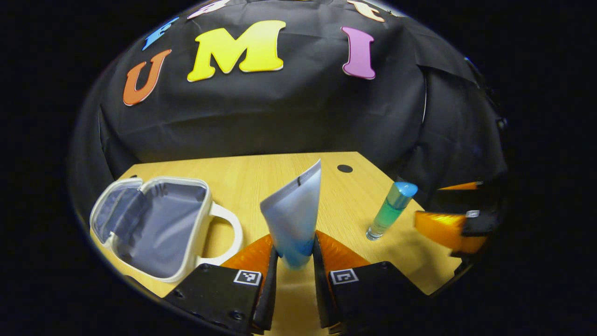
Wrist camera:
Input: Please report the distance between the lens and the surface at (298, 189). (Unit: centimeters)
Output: 8.0 centimeters
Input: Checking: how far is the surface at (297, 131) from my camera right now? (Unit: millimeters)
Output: 505 millimeters
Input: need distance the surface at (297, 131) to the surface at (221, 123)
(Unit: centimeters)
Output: 26.9 centimeters
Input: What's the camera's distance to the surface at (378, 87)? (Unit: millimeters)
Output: 441 millimeters
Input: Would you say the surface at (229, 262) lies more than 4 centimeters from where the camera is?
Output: Yes
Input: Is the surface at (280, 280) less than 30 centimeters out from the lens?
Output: Yes
